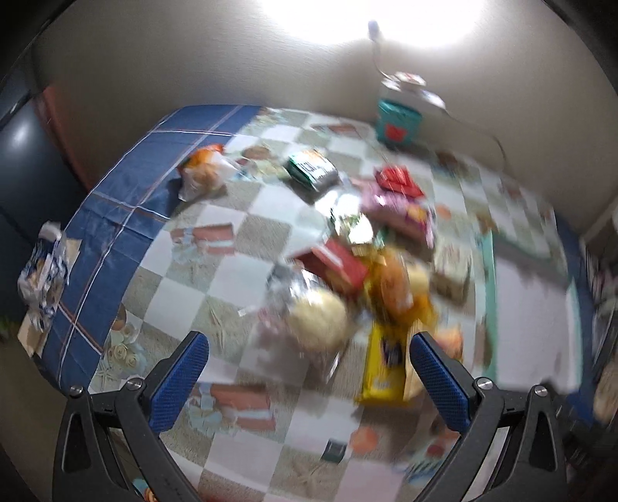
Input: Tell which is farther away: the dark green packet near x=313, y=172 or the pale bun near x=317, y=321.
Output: The dark green packet is further.
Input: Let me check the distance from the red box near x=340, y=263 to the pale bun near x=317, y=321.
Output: It comes to 2.6 in.
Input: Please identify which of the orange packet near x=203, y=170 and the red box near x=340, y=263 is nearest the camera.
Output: The red box is in front.
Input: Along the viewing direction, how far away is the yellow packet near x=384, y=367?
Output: It's about 8.3 in away.
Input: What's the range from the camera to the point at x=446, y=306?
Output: Depth: 10.3 in.
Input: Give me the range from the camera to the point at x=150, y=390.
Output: About 2.4 in from the camera.
